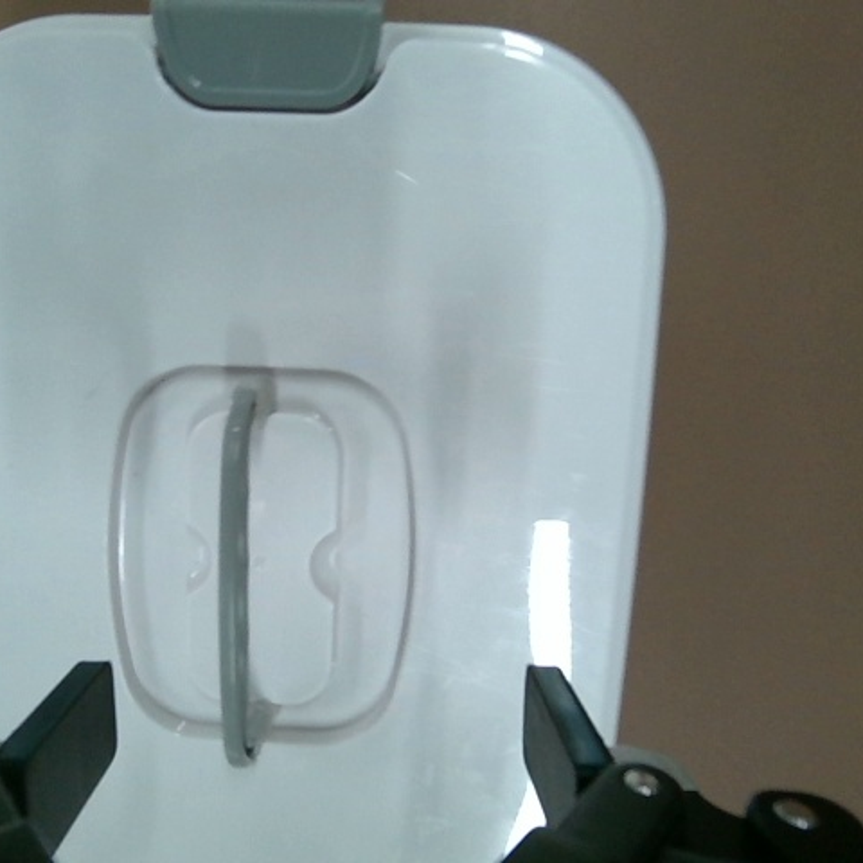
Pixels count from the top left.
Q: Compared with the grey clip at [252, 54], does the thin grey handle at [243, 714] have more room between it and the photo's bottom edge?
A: no
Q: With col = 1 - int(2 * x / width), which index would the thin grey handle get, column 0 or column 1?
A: column 1
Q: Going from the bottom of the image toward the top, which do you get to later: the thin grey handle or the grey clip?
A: the grey clip
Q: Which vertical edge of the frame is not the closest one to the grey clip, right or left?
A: right
